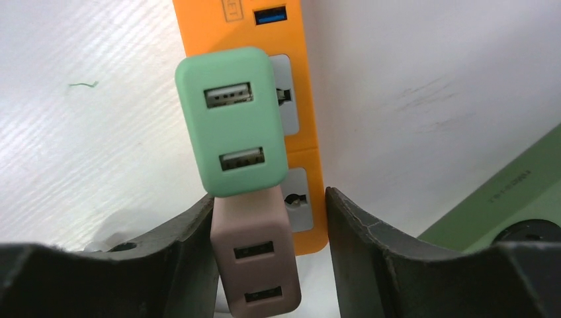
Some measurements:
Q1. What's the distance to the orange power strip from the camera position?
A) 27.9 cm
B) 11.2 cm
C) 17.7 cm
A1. B

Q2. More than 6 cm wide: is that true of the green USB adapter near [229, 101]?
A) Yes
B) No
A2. B

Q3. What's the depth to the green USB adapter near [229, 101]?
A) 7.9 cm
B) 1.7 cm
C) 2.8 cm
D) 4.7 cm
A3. A

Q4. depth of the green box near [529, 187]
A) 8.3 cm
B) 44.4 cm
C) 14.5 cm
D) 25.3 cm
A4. C

